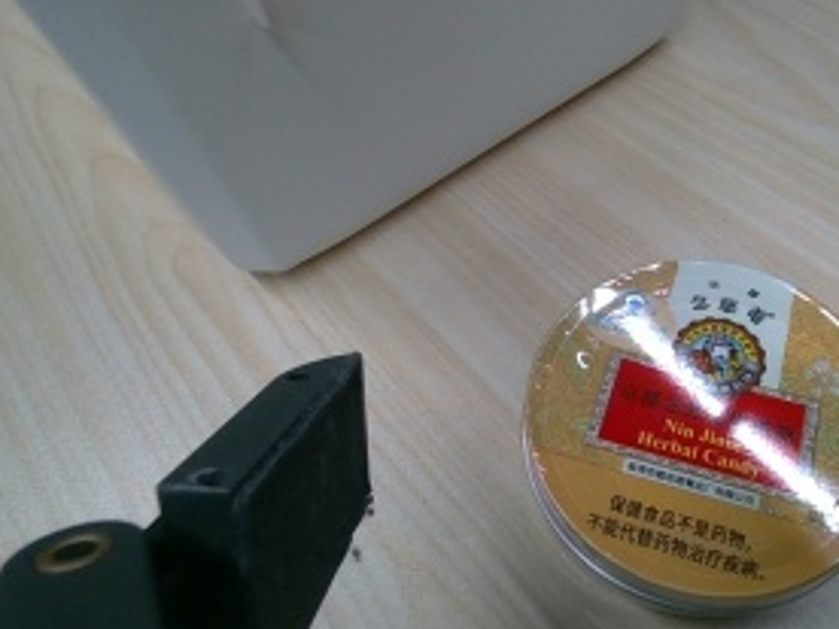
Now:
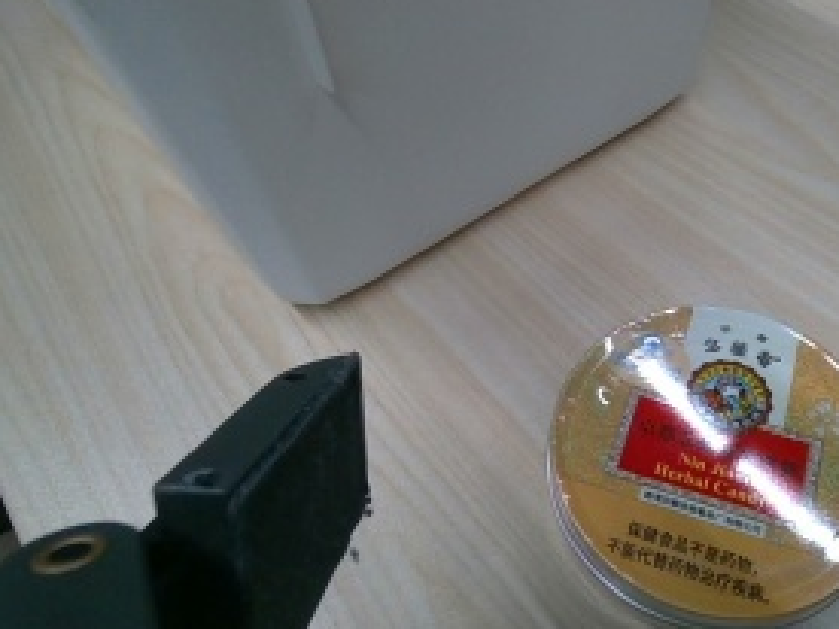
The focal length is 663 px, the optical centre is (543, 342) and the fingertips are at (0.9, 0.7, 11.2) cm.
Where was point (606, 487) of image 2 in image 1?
[586, 459]
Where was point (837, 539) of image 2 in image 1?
[838, 508]
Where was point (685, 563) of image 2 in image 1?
[672, 539]
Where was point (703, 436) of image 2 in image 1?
[691, 400]
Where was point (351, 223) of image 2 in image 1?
[305, 181]
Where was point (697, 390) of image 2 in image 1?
[684, 351]
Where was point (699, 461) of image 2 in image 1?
[686, 428]
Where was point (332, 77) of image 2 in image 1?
[265, 7]
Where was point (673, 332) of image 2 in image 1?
[657, 289]
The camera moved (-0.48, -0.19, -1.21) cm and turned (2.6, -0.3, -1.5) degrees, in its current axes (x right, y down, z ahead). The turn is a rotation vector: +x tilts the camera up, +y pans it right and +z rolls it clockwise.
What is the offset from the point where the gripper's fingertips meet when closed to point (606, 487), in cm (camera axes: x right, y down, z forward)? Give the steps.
Same point in image 1: (586, 459)
Lens distortion: small
Without the rotation = (586, 459) rotated by (-2.6, 0.3, 1.5) degrees = (586, 491)
Shift in x = 586 - 606 = -20 px
Pixels from centre = 586 - 543 = 43 px
Depth = (focal length · move right - pixels from centre · move ahead) / shift = (663 · (-0.48) - 43 · (-1.21)) / (-20) = (-318.24 - (-52.03)) / (-20) = -266.21 / (-20) = 13.3 cm
Right of the camera = (x - centre x) · depth / focal length = (606 - 543) · 13.3 / 663 = 1.3 cm
Down from the camera = (y - centre y) · depth / focal length = (487 - 342) · 13.3 / 663 = 2.9 cm
Offset = (right, down, depth) - fingertips = (1.3, 2.9, 13.3) - (0.9, 0.7, 11.2) = (0.4, 2.2, 2.1) cm
Would the fingertips close on that exact spot? no
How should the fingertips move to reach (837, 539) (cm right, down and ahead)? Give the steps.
Same point in image 1: (838, 508)
Lens distortion: small
Without the rotation = (838, 508) rotated by (-2.6, 0.3, 1.5) degrees = (841, 549)
Shift in y = 549 - 539 = 10 px
Pixels from centre = 549 - 342 = 207 px
Depth = (focal length · move down - pixels from centre · move ahead) / shift = (663 · (-0.19) - 207 · (-1.21)) / 10 = (-125.97 - (-250.47)) / 10 = 124.5 / 10 = 12.4 cm
Right of the camera = (x - centre x) · depth / focal length = (837 - 543) · 12.4 / 663 = 5.5 cm
Down from the camera = (y - centre y) · depth / focal length = (539 - 342) · 12.4 / 663 = 3.7 cm
Offset = (right, down, depth) - fingertips = (5.5, 3.7, 12.4) - (0.9, 0.7, 11.2) = (4.6, 3.0, 1.2) cm
Would the fingertips close on that exact spot? no
